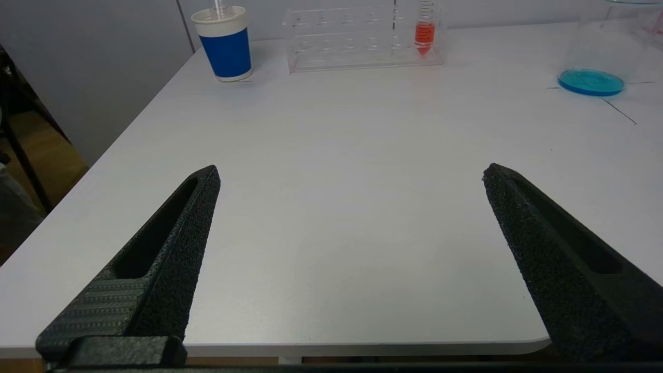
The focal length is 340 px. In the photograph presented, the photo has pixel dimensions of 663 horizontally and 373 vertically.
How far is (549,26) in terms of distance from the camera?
0.60 m

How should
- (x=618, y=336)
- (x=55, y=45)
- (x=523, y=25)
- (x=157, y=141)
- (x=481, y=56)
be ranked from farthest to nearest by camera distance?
(x=55, y=45)
(x=523, y=25)
(x=481, y=56)
(x=157, y=141)
(x=618, y=336)

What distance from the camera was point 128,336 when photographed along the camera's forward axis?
6.2 centimetres

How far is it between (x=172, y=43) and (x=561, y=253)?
2.711 feet

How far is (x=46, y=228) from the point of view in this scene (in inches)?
11.90

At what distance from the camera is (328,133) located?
15.10 inches

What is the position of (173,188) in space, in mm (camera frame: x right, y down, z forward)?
(-154, 4, 331)

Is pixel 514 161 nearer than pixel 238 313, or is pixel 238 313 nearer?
pixel 238 313

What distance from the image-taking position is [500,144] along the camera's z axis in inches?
13.49

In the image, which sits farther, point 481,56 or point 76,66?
point 76,66

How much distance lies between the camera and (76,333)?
0.199 feet

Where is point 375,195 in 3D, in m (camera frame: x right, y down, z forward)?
(0.043, 0.010, 0.301)

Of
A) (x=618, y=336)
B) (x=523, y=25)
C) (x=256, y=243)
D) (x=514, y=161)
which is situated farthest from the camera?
(x=523, y=25)

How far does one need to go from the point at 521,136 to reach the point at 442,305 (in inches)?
8.92

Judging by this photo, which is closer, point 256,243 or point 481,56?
point 256,243

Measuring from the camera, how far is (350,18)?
25.04 inches

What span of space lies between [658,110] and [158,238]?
0.50m

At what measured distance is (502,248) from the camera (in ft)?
0.81

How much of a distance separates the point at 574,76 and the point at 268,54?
0.47m

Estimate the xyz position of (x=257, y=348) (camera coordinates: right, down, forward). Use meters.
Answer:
(-0.044, 0.104, 0.210)

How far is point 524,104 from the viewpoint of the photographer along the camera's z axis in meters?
0.40

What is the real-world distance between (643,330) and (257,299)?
0.21 metres

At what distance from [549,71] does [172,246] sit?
0.55m
